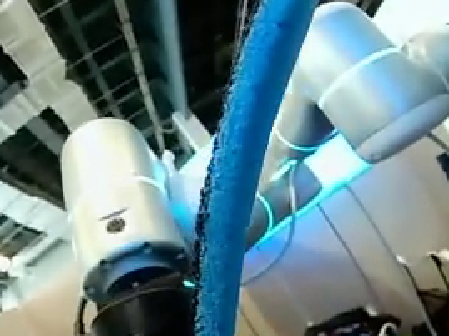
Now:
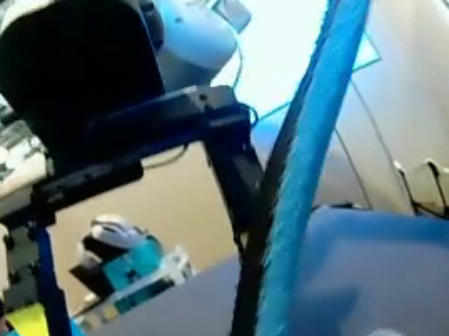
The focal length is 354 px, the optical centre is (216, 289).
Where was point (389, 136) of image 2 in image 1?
[388, 233]
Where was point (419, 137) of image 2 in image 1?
[416, 227]
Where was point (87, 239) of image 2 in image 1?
out of view
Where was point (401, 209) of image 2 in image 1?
[409, 305]
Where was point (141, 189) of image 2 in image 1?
hidden
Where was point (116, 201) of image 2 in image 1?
hidden
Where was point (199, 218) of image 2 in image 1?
out of view
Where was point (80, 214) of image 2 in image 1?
out of view
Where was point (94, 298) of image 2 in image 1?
out of view
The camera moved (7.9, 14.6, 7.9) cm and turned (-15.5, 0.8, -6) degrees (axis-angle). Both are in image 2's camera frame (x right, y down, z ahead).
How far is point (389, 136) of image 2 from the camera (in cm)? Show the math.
Same point in image 1: (388, 233)
Lens distortion: too large to triangulate
Estimated depth: about 188.4 cm
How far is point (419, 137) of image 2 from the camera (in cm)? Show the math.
Same point in image 1: (416, 227)
Lens distortion: too large to triangulate
Estimated depth: about 188.1 cm
